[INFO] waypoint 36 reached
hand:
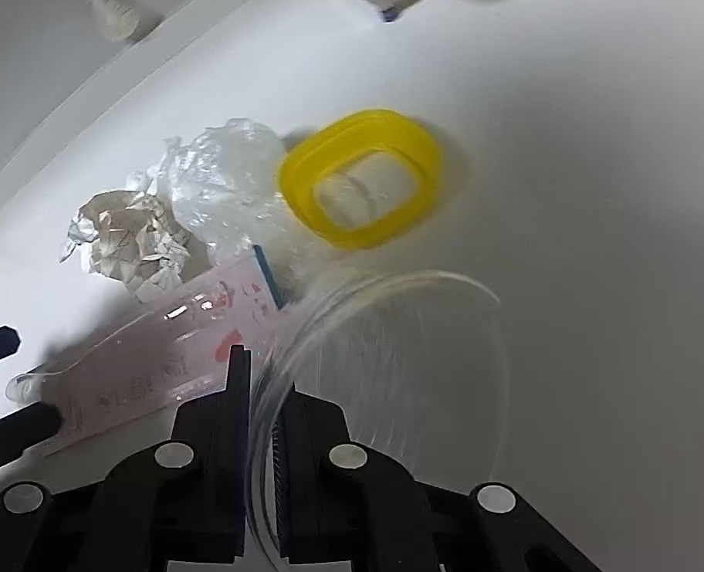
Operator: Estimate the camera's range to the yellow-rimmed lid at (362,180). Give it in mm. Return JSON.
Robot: {"result_mm": 237}
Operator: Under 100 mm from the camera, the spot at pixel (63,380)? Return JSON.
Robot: {"result": false}
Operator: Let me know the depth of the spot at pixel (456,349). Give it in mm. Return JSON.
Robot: {"result_mm": 173}
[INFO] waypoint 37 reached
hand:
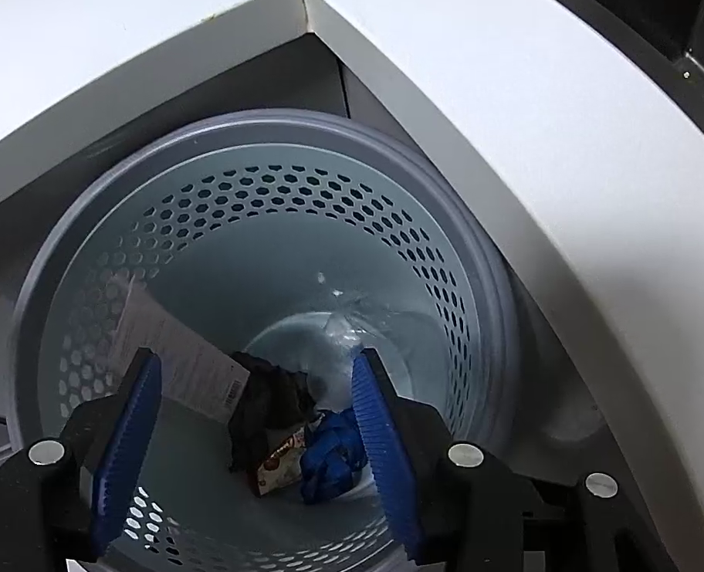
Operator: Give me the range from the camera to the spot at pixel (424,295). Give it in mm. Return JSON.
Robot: {"result_mm": 300}
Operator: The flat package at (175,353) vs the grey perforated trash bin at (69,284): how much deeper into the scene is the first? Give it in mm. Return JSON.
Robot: {"result_mm": 111}
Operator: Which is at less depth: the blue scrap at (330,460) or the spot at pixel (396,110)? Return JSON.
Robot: {"result": "spot at pixel (396,110)"}
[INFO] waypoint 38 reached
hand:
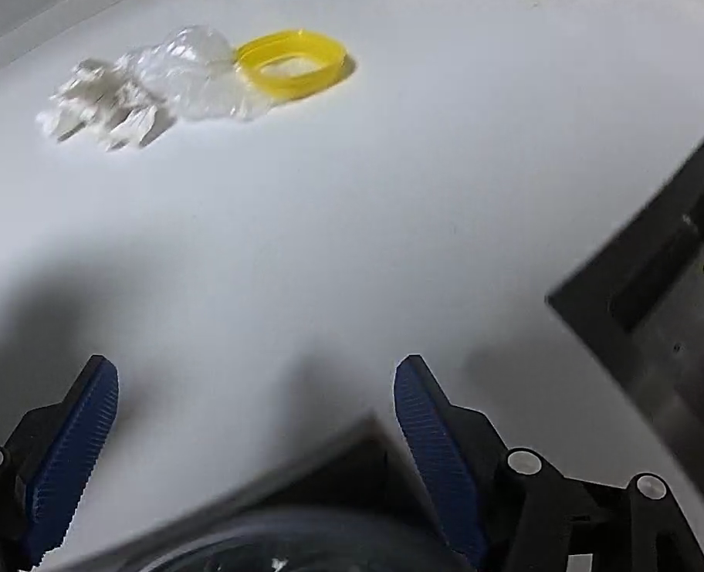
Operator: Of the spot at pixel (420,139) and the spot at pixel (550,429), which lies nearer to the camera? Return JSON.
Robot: {"result": "spot at pixel (550,429)"}
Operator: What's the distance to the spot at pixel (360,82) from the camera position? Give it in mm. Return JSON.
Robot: {"result_mm": 311}
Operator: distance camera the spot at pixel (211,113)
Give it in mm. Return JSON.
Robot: {"result_mm": 302}
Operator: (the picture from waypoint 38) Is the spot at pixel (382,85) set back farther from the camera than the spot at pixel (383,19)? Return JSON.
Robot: {"result": false}
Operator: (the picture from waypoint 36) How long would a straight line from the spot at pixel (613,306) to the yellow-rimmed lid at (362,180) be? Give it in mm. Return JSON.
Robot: {"result_mm": 137}
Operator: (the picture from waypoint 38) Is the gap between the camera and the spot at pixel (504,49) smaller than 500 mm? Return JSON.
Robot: {"result": true}
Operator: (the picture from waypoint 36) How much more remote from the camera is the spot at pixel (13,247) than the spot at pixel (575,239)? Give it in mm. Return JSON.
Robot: {"result_mm": 231}
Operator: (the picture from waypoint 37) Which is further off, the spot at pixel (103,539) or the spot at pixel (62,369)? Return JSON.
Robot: {"result": "spot at pixel (62,369)"}
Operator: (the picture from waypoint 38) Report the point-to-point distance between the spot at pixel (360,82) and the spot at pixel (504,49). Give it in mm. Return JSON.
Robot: {"result_mm": 123}
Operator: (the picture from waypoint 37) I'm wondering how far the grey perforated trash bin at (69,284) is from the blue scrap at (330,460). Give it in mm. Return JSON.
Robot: {"result_mm": 263}
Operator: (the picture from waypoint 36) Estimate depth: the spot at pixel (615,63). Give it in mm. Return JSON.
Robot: {"result_mm": 201}
